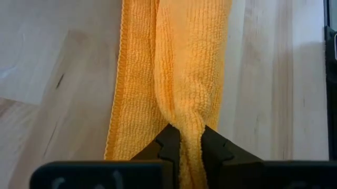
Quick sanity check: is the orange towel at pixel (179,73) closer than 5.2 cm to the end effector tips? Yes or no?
Yes

